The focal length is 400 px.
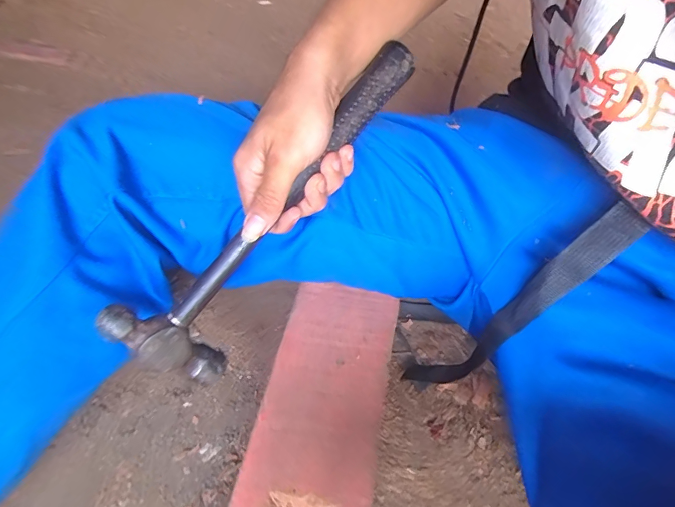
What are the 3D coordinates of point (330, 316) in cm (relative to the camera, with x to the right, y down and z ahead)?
(-0.6, 5.8, 36.5)

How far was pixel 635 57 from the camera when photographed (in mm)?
190

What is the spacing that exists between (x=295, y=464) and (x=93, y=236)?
0.750 ft

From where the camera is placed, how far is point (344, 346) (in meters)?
0.345

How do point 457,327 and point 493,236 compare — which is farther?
point 457,327

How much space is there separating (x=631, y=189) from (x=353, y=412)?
0.239 meters

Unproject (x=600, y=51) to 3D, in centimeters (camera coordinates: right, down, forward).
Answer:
(12.9, -9.9, 19.5)

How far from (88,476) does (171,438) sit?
6.7 cm

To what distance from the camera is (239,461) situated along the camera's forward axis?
0.333 metres

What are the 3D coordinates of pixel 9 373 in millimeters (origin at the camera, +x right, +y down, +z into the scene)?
(-219, 80, 265)

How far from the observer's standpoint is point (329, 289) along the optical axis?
1.268 feet

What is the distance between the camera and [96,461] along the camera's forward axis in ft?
1.089

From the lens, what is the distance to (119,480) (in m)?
0.323

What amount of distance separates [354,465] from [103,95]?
766 millimetres

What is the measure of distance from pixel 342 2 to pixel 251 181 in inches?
5.76

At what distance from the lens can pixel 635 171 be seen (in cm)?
21.9

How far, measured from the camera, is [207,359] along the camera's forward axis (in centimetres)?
30.1

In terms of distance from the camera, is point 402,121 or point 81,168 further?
point 402,121

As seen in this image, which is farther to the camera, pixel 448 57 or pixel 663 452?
pixel 448 57

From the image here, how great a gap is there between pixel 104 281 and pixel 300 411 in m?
0.182

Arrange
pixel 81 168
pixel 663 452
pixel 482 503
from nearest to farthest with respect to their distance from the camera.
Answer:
1. pixel 663 452
2. pixel 81 168
3. pixel 482 503

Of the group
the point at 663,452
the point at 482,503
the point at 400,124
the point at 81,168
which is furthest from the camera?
the point at 400,124

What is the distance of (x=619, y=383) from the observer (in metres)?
0.244
